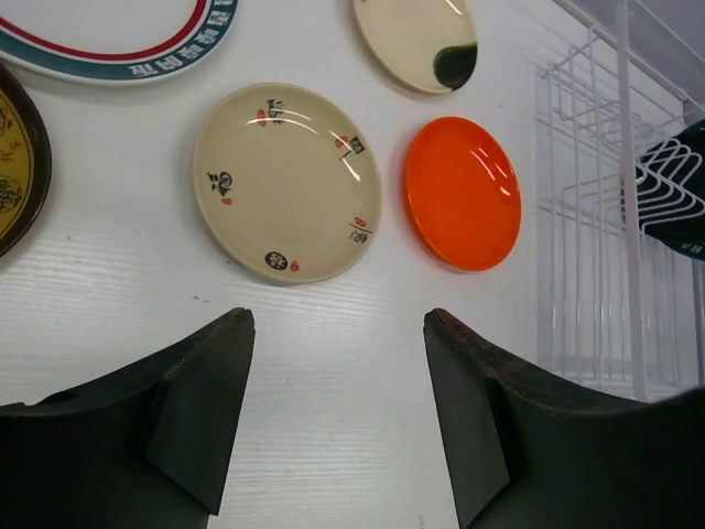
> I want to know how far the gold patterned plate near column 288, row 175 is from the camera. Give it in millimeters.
It's 327 mm away.
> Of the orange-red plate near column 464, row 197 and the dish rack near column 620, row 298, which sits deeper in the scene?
Farther: the dish rack
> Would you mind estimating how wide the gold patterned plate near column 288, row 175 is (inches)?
6 in or so.
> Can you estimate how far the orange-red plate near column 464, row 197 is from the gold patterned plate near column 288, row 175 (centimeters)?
I'd say 18 cm.
